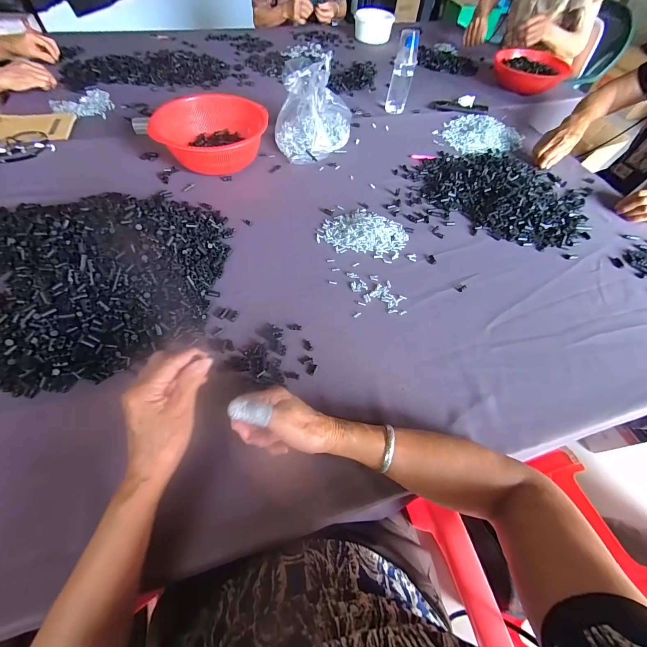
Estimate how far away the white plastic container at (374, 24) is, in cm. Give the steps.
Edge pixels: (354, 19), (395, 19)
Real size ≈ 17.3 cm
Apparent size = 395 - 354 = 41 px
Focal length ≈ 300 px
Depth = focal length * real size / apparent size = 300 * 17.3 / 41 = 126.6 cm
